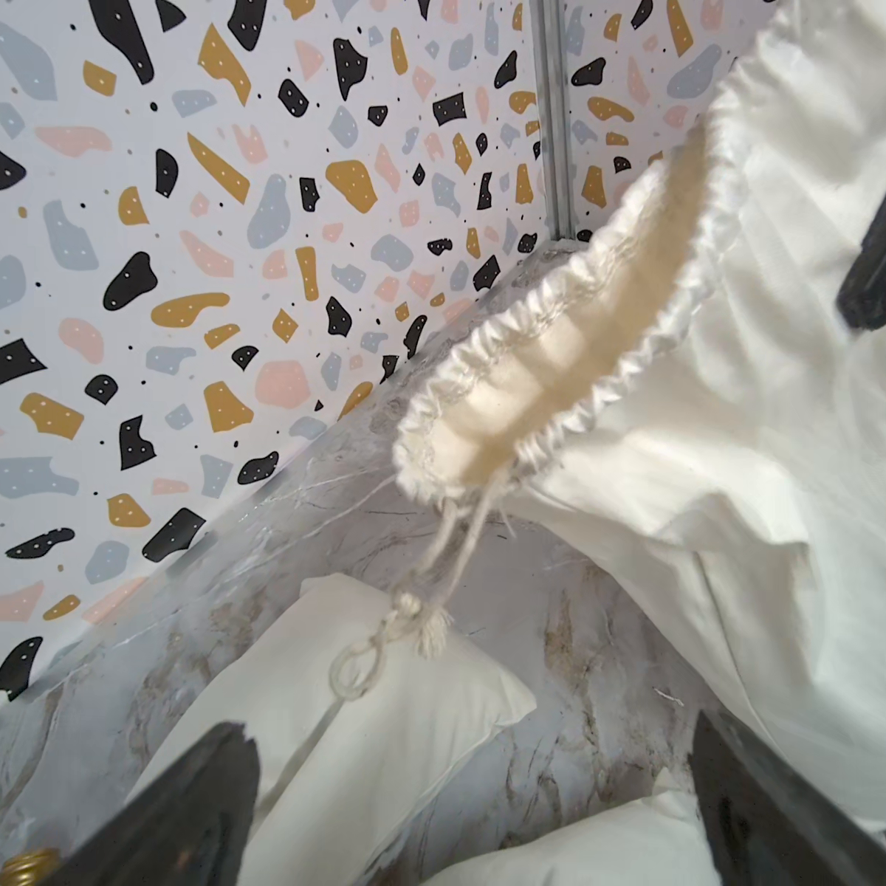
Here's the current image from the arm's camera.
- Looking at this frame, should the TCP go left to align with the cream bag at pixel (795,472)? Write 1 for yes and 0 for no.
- 0
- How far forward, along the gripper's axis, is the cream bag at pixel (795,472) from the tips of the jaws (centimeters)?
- 6.9 centimeters
